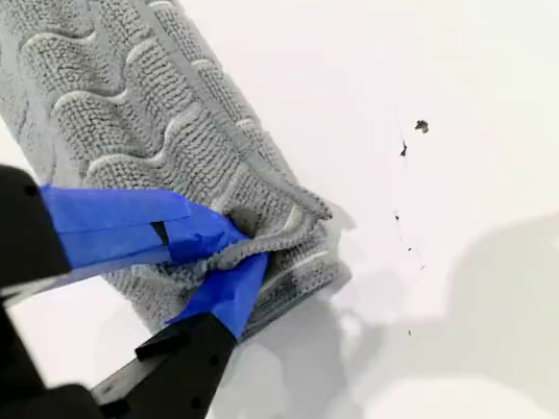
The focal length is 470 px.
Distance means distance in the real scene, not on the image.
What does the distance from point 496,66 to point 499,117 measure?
0.043ft

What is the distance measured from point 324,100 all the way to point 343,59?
0.042 feet

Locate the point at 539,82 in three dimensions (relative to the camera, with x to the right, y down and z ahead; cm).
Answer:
(6.6, -3.2, 11.7)

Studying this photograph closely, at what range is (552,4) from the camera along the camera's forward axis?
11.3 centimetres

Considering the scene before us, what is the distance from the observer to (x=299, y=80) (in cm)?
14.4

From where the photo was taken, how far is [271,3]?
14.5 cm

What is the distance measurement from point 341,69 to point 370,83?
10 millimetres

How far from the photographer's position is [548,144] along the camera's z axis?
0.118 metres

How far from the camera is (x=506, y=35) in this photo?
0.390 feet

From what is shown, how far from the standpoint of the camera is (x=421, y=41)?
0.128 m

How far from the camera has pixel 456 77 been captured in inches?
4.92

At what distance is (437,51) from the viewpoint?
4.97 inches

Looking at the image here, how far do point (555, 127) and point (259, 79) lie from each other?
0.280 feet

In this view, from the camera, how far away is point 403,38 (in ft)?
0.426

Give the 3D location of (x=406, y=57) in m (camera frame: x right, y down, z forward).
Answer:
(0.035, -0.042, 0.130)

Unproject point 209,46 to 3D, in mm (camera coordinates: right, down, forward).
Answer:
(-23, -54, 156)

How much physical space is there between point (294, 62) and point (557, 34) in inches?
2.80

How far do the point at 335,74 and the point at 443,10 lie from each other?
1.32 inches
